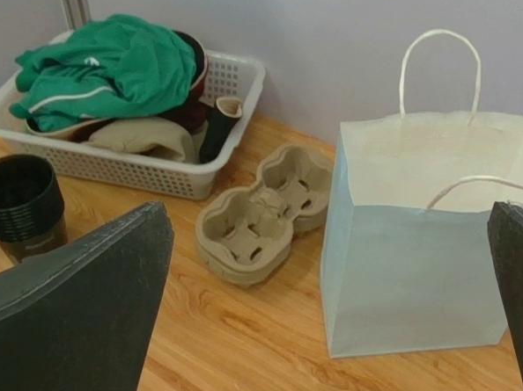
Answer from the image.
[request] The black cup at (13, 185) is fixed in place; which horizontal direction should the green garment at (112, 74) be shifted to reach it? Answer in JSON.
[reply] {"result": "left"}
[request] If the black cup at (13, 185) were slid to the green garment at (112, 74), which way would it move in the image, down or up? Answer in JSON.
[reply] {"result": "up"}
